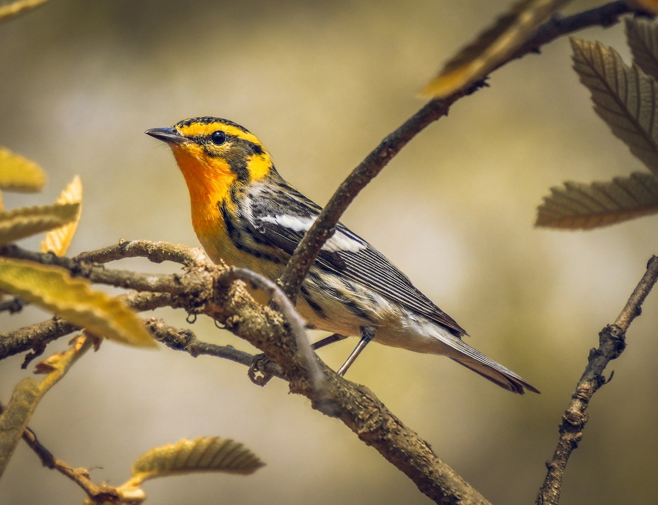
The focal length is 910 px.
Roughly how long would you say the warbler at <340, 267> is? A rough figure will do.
The length of the warbler at <340, 267> is about 5 inches.

